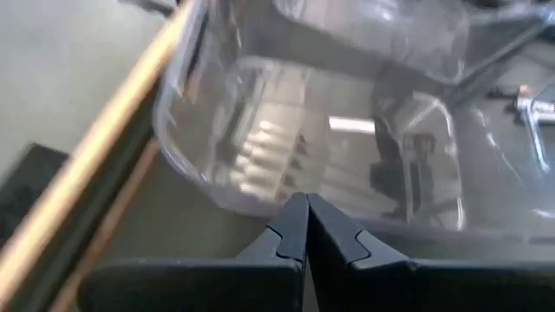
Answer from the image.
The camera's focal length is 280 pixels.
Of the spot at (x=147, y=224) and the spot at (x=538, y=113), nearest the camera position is the spot at (x=147, y=224).
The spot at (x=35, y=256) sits 18 centimetres from the camera.
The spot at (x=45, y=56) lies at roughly 116 centimetres from the camera.
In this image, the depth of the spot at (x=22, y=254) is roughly 17 centimetres.
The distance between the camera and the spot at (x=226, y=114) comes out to 26 centimetres.
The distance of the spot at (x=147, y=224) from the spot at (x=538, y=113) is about 43 centimetres.
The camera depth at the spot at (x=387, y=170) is 26 centimetres.
